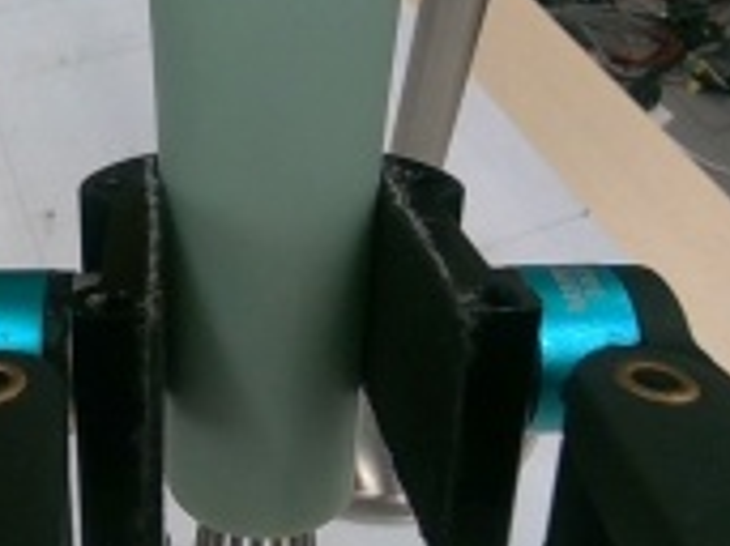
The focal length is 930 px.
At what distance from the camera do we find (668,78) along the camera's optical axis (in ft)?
5.008

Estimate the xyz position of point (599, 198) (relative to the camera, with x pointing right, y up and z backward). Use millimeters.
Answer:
(115, 39, -505)

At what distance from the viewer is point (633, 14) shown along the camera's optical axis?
1.567 m

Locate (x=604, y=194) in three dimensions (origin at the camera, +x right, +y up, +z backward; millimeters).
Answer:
(118, 42, -507)

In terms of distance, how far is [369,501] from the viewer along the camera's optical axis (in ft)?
1.218

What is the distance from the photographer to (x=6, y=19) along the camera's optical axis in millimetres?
519

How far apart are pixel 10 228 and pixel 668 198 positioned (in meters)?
0.334

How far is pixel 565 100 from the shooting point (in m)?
0.553

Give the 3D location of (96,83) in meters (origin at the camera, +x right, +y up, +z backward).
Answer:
(-0.149, 0.106, -0.495)

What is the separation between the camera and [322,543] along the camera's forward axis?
0.363 metres

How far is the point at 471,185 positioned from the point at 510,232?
33mm

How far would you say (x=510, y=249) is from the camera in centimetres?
45.9

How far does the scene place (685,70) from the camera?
152.9 cm

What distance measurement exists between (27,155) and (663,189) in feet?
1.081

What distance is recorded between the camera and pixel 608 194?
50.7 centimetres

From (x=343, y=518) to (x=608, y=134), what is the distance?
279 millimetres
